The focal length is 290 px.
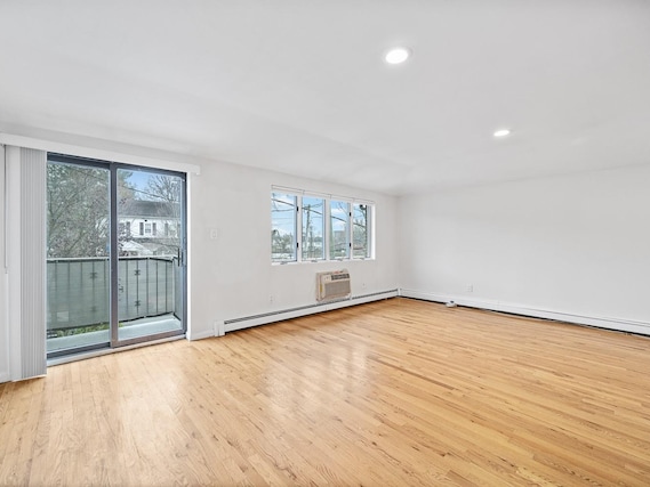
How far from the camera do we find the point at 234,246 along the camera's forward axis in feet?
13.1

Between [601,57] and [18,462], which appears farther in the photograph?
[601,57]

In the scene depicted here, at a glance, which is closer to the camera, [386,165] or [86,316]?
[86,316]

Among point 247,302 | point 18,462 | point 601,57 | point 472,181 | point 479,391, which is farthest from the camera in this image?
point 472,181

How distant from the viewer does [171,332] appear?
361 cm

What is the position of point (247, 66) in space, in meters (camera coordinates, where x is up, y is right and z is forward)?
(1.15, -0.51, 1.88)

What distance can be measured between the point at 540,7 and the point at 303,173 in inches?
136

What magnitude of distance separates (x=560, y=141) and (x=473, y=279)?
2.90m

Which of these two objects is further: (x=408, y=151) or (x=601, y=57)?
(x=408, y=151)

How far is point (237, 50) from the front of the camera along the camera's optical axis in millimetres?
1720

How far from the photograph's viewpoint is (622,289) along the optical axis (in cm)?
420

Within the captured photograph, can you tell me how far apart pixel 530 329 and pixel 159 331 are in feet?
16.5

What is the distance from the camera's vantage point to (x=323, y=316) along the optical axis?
4.88 m

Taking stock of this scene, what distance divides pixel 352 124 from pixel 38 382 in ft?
12.0

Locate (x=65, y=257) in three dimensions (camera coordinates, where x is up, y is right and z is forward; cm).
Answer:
(-15, -273, 297)

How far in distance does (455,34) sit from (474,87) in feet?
2.23

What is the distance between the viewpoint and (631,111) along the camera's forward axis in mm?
2583

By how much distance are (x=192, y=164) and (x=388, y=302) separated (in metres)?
4.41

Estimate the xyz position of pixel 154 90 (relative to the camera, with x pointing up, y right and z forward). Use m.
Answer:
(1.14, -1.27, 2.12)

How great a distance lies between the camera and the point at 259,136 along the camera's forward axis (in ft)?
10.1

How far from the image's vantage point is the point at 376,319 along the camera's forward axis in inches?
184

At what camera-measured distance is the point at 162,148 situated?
131 inches

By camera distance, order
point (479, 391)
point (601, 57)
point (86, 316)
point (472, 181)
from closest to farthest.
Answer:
point (601, 57) → point (479, 391) → point (86, 316) → point (472, 181)
